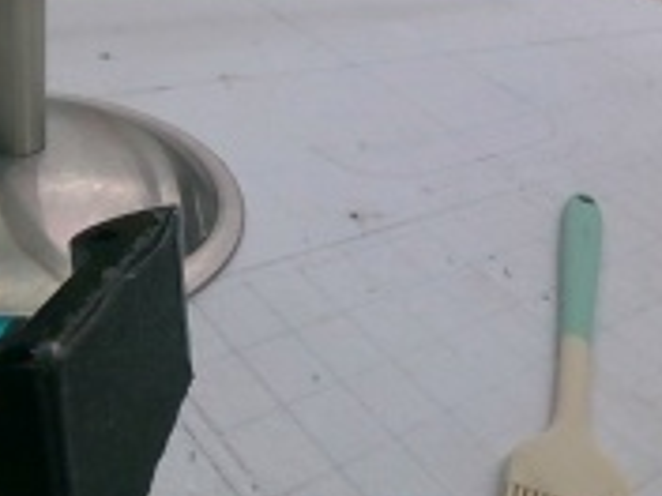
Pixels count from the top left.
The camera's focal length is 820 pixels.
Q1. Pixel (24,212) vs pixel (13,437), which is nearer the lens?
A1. Pixel (13,437)

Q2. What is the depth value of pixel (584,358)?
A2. Around 257 mm

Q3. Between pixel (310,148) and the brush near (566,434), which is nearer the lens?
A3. The brush near (566,434)

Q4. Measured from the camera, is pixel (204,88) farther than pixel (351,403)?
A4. Yes

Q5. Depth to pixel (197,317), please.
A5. Around 245 mm

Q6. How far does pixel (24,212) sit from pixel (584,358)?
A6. Around 182 mm

